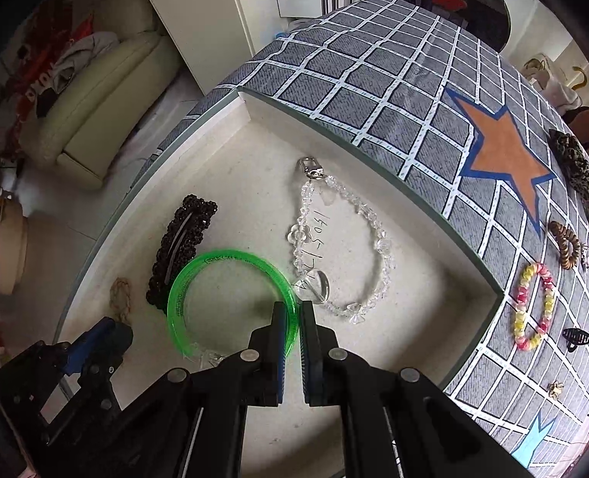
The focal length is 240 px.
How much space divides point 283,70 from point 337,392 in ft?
0.77

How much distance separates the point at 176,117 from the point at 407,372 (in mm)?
1160

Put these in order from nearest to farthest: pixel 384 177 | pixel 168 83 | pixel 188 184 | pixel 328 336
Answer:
pixel 328 336 → pixel 384 177 → pixel 188 184 → pixel 168 83

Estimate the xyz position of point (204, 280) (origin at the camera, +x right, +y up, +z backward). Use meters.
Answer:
(-0.056, -0.026, -0.137)

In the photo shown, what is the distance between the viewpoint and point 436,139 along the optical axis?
0.15 meters

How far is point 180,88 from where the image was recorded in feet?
2.97

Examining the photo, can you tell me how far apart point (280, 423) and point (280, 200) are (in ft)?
0.46

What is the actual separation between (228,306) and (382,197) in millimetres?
110

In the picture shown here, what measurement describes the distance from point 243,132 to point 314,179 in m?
0.07

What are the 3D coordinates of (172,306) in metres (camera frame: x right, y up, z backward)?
(-0.072, -0.040, -0.122)

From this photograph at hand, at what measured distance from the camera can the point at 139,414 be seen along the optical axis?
0.133ft

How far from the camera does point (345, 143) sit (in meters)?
0.12

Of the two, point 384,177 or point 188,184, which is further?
point 188,184

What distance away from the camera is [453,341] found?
0.10m

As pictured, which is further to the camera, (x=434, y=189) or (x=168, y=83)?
(x=168, y=83)

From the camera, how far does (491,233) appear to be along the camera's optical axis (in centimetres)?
13.0

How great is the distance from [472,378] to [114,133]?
1090mm

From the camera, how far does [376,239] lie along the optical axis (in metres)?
0.13

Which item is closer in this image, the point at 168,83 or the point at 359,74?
the point at 359,74

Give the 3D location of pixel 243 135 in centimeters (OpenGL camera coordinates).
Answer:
(-3.7, 7.8, -16.1)

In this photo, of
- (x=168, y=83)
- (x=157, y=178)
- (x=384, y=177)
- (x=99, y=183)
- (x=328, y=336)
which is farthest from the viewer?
(x=168, y=83)

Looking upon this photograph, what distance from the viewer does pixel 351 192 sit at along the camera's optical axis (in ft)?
0.46

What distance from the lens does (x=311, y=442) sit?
10.9cm
